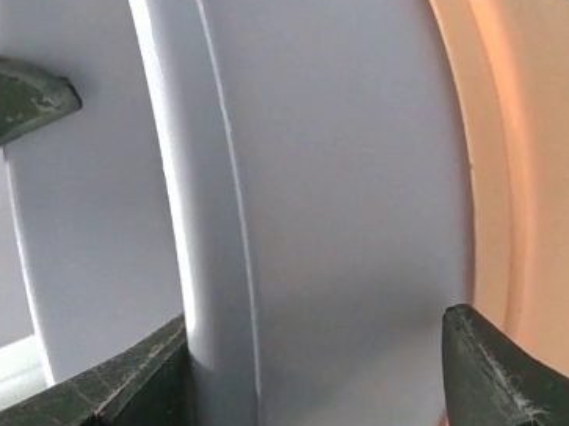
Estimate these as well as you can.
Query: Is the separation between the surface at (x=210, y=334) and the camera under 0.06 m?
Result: No
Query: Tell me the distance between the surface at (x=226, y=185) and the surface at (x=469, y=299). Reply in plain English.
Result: It comes to 0.065 m.
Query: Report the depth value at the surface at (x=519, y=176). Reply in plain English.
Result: About 0.146 m from the camera.
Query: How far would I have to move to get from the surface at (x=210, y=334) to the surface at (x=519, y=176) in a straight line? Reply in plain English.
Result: I'd say 0.076 m.
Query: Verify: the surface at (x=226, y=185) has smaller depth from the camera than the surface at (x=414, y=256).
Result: Yes
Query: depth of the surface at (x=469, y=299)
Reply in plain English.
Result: About 0.147 m from the camera.
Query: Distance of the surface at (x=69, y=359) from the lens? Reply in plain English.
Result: The depth is 0.291 m.
